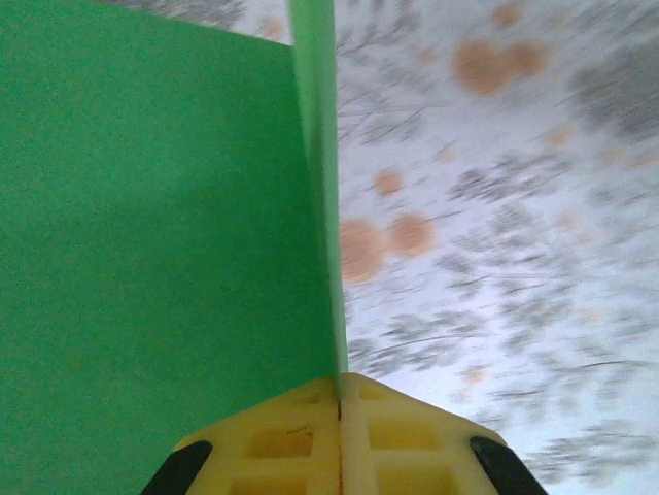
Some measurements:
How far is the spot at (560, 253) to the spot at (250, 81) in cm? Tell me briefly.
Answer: Estimated: 24.2cm.
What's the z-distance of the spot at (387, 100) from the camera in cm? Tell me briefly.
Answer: The camera is 27.9cm from the spot at (387, 100).
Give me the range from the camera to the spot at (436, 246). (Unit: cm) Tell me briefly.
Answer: Estimated at 26.7cm.
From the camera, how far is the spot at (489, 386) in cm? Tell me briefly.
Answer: Close to 25.7cm.
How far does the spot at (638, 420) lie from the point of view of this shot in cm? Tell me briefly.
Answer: The camera is 27.1cm from the spot at (638, 420).
